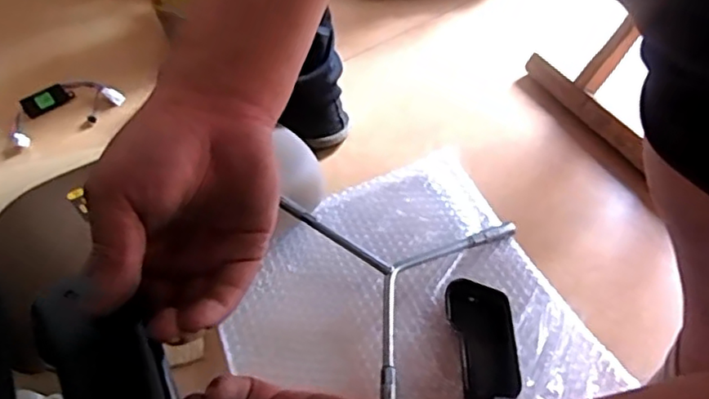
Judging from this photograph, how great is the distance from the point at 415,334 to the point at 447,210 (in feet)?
0.477

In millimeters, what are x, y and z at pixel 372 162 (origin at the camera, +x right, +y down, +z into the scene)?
(21, -43, 689)

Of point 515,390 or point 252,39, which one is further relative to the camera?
point 515,390

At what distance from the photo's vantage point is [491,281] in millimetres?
556

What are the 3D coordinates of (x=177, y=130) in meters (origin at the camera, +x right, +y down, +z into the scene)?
(-0.093, -0.036, 0.318)

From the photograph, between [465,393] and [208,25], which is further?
[465,393]

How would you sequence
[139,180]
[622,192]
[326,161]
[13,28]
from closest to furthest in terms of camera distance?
1. [139,180]
2. [622,192]
3. [326,161]
4. [13,28]

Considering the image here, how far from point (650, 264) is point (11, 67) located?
0.892 m

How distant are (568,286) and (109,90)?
65.4 cm

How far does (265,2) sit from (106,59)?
0.677 metres

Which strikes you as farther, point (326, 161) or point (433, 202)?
point (326, 161)

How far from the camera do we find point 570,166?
2.120 ft

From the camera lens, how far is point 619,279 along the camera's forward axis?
0.548 m

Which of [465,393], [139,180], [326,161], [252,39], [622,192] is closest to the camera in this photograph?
[139,180]

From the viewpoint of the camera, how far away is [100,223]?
0.316 m

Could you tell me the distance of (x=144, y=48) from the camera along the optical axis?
3.093ft

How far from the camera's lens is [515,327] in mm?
515

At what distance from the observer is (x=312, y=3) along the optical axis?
1.159 ft

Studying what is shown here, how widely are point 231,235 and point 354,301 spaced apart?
24.5cm

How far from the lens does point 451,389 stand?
1.592 ft

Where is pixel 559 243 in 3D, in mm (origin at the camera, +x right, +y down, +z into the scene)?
(206, 45, 585)

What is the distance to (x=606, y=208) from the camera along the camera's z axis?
0.605 metres

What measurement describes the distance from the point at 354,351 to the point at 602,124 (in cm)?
37.8
